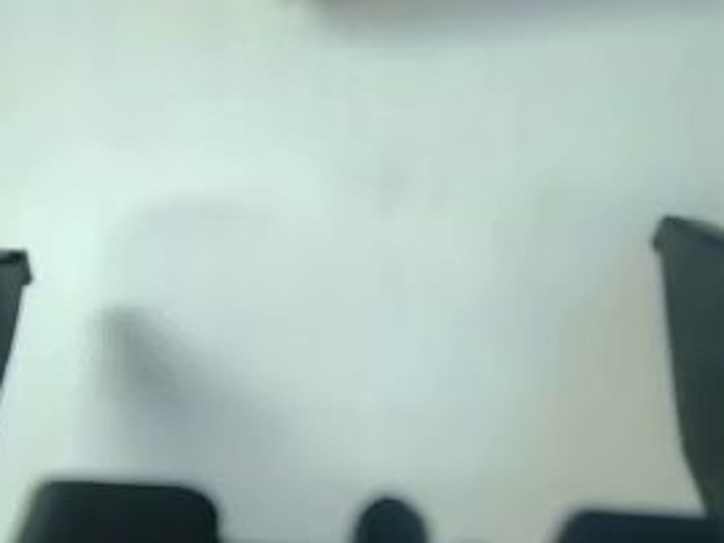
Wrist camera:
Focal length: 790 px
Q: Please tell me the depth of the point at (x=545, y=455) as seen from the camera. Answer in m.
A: About 0.120m
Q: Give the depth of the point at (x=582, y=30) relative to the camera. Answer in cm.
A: About 13.0cm
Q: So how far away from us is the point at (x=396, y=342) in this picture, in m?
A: About 0.126m
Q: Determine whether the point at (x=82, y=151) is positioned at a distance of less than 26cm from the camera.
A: Yes
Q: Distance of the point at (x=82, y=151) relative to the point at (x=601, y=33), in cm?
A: About 8.8cm
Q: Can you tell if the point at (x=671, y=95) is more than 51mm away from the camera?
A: Yes
